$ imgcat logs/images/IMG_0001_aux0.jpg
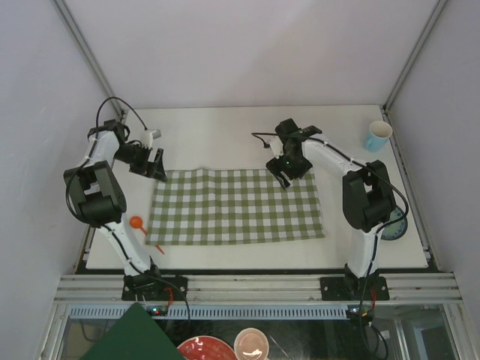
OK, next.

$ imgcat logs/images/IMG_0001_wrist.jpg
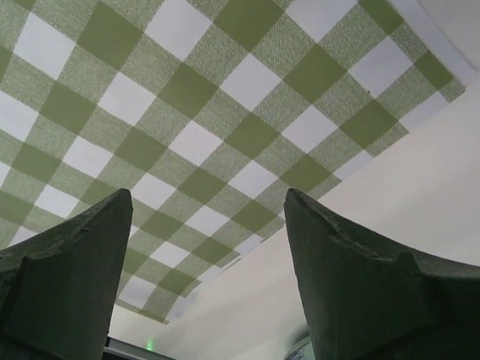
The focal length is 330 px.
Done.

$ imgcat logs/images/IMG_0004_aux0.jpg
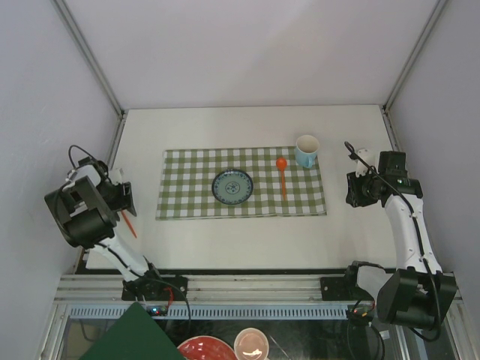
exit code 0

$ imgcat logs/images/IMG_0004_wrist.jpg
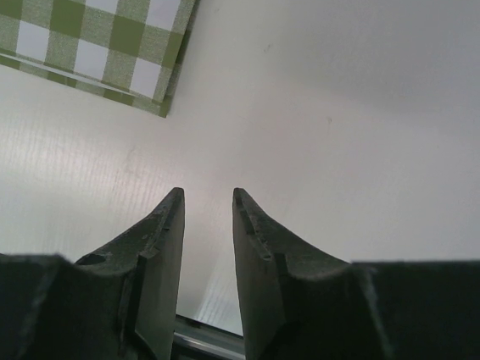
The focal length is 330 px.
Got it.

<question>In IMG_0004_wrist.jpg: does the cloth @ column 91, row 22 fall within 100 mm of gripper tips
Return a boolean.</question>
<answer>false</answer>
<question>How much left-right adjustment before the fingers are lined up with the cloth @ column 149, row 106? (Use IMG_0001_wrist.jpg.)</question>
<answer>33 mm to the left</answer>
